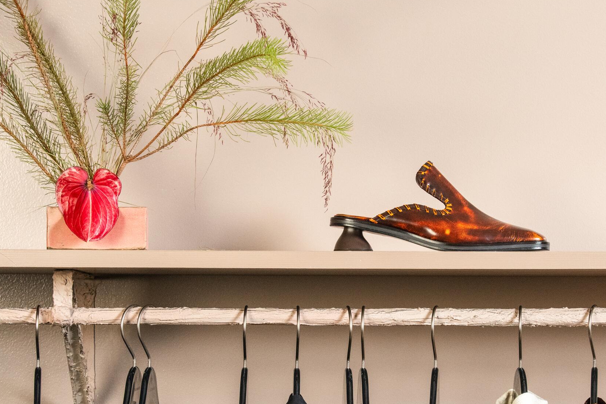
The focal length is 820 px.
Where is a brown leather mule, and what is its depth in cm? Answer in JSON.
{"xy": [438, 224], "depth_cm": 97.1}
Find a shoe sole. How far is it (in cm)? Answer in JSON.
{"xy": [440, 242], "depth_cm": 96.7}
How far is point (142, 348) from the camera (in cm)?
116.7
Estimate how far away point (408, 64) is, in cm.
117.6
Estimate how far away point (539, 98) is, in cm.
116.9
